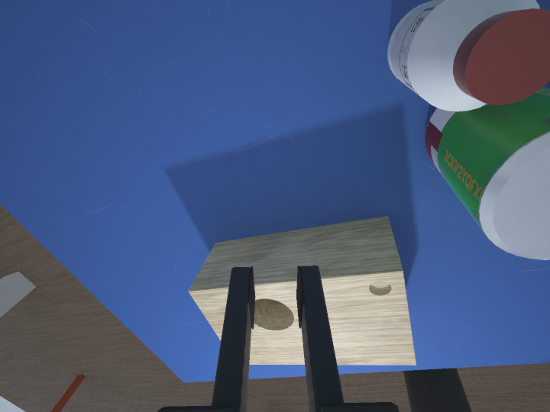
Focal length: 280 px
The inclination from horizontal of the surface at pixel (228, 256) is 90 deg.
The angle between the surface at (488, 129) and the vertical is 0 deg.
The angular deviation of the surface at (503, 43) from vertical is 90 deg.
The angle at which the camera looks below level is 56 deg.
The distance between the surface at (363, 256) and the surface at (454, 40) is 16 centimetres.
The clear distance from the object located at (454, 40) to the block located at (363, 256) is 12 centimetres.
